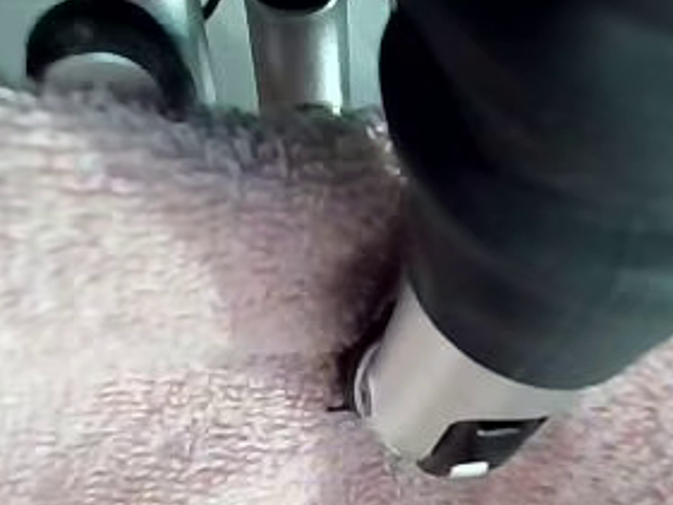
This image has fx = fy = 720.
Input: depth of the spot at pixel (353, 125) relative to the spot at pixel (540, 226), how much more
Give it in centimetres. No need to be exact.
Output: 4 cm
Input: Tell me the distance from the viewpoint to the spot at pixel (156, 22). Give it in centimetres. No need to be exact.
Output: 12 cm
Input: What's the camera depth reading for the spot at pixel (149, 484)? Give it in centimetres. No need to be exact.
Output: 10 cm
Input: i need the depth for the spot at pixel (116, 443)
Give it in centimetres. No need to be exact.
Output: 11 cm
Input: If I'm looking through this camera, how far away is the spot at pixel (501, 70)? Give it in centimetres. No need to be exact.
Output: 6 cm
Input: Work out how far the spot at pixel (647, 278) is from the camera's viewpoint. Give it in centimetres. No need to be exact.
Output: 7 cm
